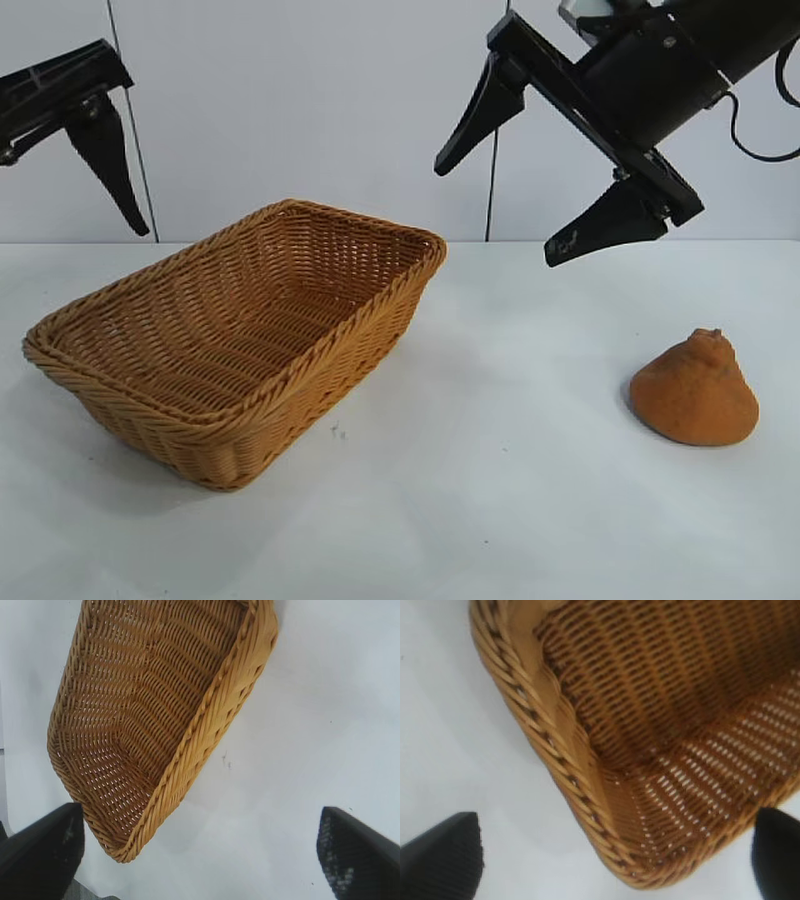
**Question:** Which one is closer to the lens, pixel (409,707) or the basket at (681,730), in this image?
**Answer:** pixel (409,707)

**Question:** what is distance between pixel (503,893) and the basket at (681,730)
Use centimeters.
**Answer:** 14.7 centimetres

**Question:** Looking at this photo, would you say pixel (409,662) is nearer to the camera than pixel (524,796)? Return a boolean.
**Answer:** true

**Question:** What depth would a depth sensor at the camera report for pixel (605,755) in centimeters?
**Answer:** 24.6 centimetres

